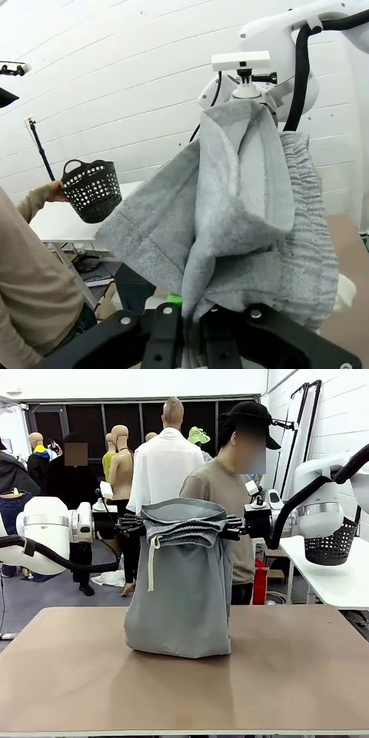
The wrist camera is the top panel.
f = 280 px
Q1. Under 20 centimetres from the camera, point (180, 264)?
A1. Yes.

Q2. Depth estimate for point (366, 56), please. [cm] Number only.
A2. 133.3

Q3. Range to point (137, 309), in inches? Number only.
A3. 51.0

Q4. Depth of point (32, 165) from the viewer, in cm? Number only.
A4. 224.4

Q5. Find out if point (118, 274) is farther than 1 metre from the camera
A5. Yes.

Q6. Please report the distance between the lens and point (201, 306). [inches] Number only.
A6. 4.3

